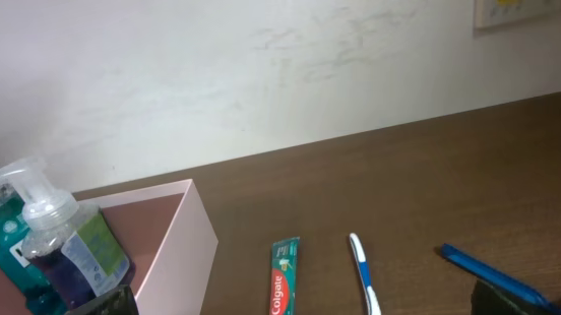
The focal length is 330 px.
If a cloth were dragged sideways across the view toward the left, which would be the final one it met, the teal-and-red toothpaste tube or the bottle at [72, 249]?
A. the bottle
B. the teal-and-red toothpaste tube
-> A. the bottle
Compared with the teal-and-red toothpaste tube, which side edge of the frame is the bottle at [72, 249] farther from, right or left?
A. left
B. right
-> B. right
